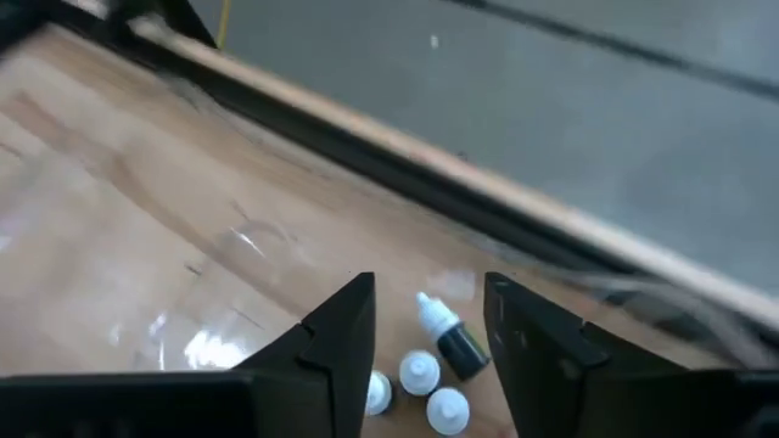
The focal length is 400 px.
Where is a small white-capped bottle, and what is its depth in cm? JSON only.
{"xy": [447, 406], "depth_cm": 15.8}
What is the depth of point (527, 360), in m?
0.08
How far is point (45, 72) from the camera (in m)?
0.35
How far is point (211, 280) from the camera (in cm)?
24.1
